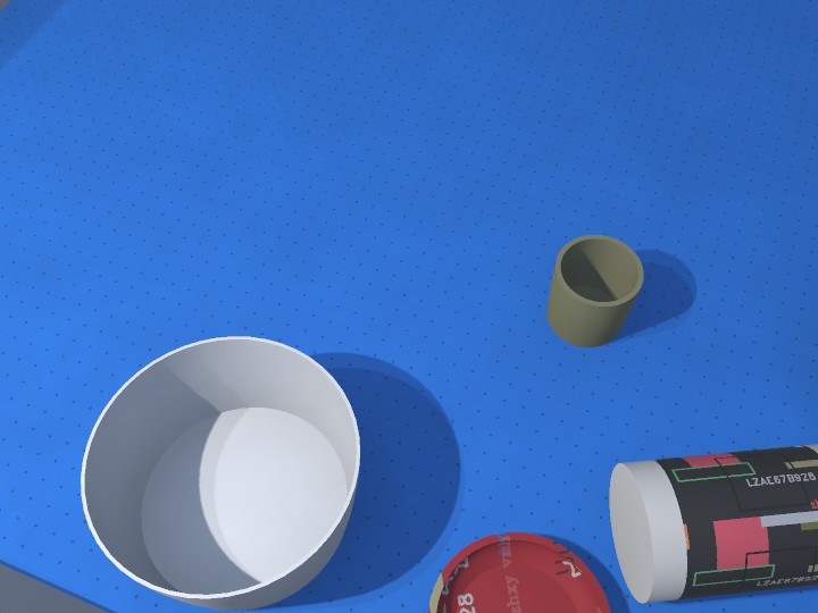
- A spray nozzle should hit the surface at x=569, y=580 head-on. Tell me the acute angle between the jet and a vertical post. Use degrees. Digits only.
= 40
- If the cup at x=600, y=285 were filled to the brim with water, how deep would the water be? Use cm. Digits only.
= 4.5
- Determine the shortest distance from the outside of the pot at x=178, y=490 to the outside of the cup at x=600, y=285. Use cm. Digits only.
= 13.6
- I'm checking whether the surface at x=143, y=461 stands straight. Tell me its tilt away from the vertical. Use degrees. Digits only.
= 10
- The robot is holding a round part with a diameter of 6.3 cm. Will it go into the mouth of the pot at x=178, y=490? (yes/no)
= yes
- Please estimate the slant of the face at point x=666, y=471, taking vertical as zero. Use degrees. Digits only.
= 54
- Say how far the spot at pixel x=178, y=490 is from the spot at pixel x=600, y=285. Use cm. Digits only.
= 26.8
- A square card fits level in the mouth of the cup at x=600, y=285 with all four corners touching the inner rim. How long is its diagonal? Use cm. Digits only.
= 4.2
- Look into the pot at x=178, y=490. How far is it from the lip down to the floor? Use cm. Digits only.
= 6.1
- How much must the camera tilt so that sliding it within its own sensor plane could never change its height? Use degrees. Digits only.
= 32
